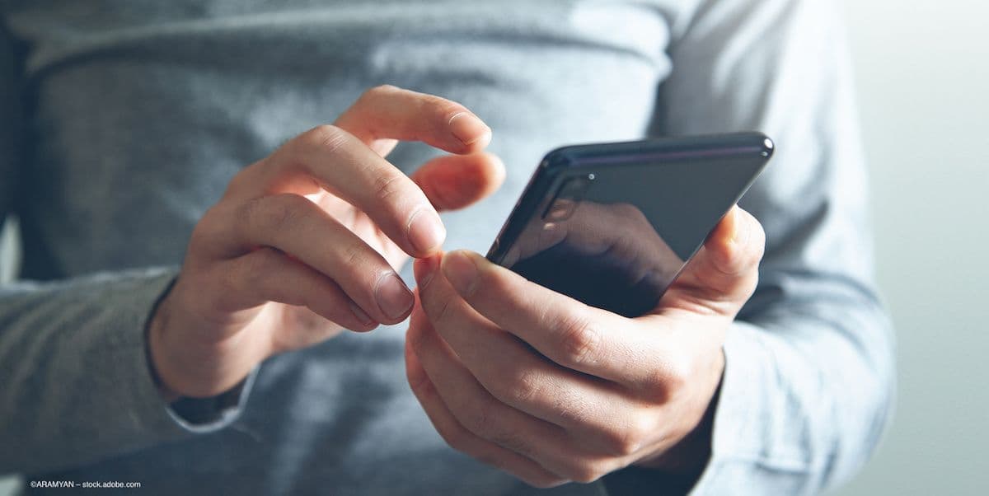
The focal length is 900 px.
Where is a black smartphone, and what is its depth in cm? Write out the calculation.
Position in the image: (626, 216)
Endpoints: (495, 263), (772, 150)
Size in the image = sqrt((772 - 495)^2 + (263 - 150)^2) = 299 px
Actual size ≈ 9.5 cm
Depth = focal length * actual size / size in the image = 900 * 9.5 / 299 = 28.6 cm
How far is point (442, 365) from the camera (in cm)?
32.2
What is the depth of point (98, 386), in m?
0.392
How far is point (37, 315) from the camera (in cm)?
41.8
